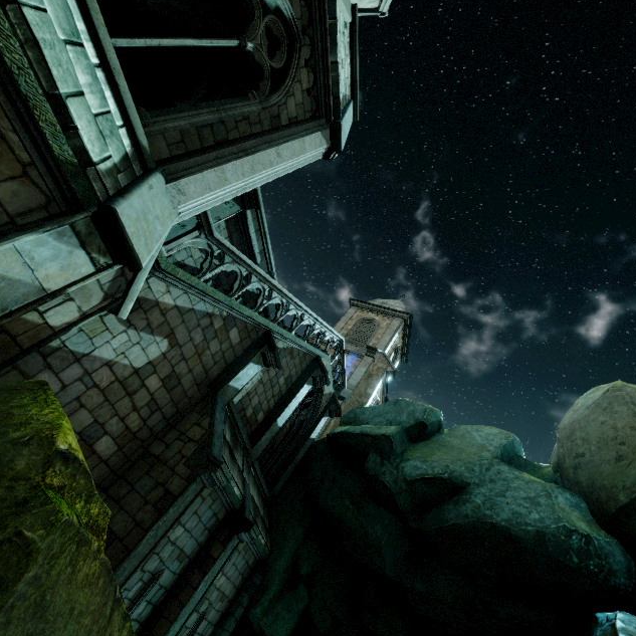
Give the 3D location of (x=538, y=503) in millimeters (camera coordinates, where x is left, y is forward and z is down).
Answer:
(-5312, 7750, 4488)

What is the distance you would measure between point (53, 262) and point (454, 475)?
1028cm

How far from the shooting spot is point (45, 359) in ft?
16.6

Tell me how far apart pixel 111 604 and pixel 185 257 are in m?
8.48

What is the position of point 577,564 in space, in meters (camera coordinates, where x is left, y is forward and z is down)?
(-5.49, 6.80, 5.22)

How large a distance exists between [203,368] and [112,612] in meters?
5.63

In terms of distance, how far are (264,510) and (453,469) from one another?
672 centimetres

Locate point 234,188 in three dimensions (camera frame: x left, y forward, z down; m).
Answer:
(1.63, 6.30, -2.54)

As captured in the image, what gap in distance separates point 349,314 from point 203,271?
21.8 meters

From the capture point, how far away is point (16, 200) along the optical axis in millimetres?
3253

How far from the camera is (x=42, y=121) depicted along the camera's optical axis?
10.2 ft

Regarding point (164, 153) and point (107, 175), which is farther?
point (164, 153)

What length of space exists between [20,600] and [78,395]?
14.2 feet

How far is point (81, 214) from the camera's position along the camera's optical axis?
3452 millimetres

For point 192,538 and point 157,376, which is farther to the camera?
point 192,538

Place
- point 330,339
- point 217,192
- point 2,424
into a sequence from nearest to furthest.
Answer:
point 2,424 → point 217,192 → point 330,339

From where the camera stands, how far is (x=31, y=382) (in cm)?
380

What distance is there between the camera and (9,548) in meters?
2.07

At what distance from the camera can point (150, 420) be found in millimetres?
7060

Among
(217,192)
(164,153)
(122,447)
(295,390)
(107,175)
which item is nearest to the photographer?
(107,175)

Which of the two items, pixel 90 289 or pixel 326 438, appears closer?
pixel 90 289

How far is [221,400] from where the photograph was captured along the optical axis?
826 centimetres

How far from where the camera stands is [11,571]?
2026 millimetres
